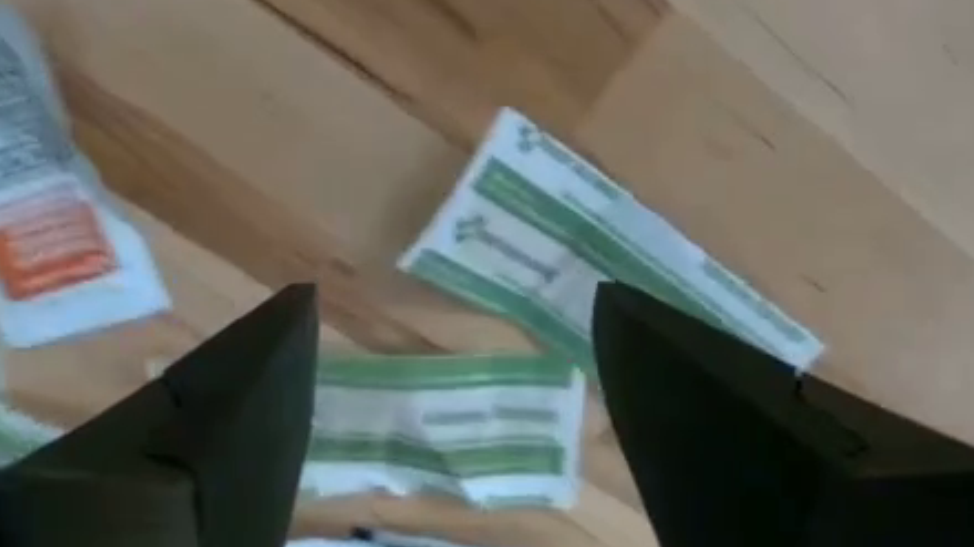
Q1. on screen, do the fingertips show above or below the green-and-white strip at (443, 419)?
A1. above

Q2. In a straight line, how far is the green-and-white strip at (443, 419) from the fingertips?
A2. 6 centimeters

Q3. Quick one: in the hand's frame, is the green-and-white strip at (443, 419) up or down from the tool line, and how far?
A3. down by 5 centimeters

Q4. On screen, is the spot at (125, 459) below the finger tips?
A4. yes

